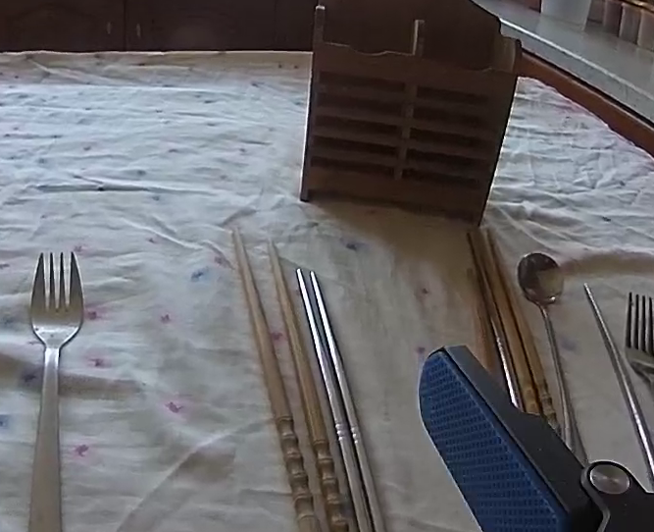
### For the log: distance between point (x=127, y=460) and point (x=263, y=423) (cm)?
About 6.3 centimetres.

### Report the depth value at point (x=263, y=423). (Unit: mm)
264 millimetres.

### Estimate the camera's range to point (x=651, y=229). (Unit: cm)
Roughly 49.1 centimetres from the viewpoint.

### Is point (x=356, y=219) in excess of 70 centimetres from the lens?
no

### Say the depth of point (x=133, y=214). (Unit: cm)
It's 38.8 centimetres away.

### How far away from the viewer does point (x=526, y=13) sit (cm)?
Point (x=526, y=13) sits about 120.8 centimetres away.

